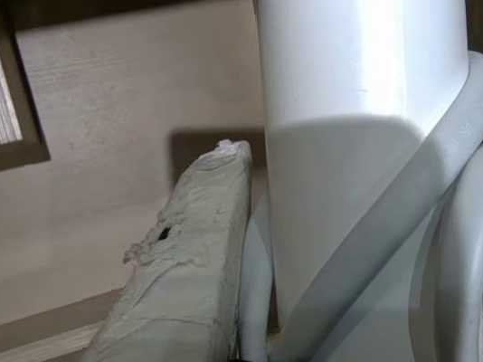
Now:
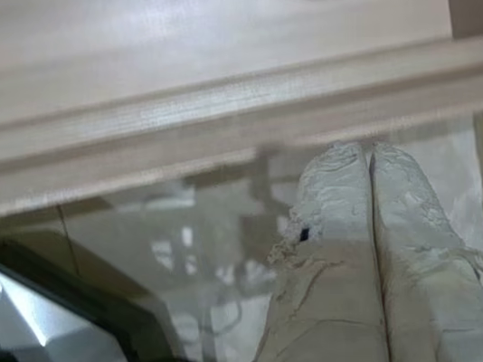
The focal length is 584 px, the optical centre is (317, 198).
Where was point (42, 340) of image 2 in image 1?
out of view
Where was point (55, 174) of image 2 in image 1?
out of view
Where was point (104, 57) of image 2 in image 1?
[22, 280]
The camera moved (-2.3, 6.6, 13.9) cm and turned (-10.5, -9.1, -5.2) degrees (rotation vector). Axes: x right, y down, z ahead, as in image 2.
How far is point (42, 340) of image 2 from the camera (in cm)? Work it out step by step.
Same point in image 1: out of view, so can't triangulate
Estimated depth ~ 54.5 cm
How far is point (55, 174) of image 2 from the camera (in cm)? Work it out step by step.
Same point in image 1: out of view, so can't triangulate
Estimated depth ~ 31.4 cm
